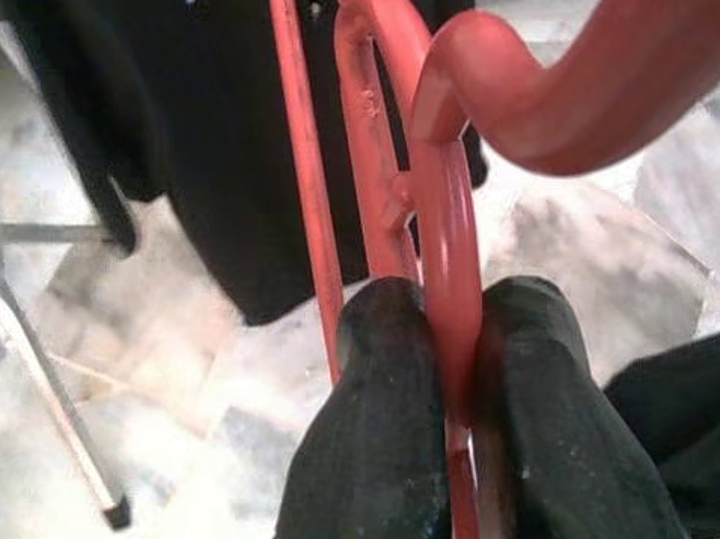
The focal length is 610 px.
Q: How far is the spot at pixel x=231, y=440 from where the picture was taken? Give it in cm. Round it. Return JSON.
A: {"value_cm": 80}
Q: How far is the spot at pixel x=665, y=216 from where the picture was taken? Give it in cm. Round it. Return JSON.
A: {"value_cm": 92}
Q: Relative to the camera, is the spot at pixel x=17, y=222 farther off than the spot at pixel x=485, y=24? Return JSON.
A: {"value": true}
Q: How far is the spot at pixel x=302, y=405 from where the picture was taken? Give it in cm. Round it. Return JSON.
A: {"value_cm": 82}
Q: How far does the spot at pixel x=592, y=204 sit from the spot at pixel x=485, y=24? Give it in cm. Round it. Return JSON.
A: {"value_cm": 95}
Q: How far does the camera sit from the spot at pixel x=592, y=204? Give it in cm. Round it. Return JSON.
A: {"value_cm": 95}
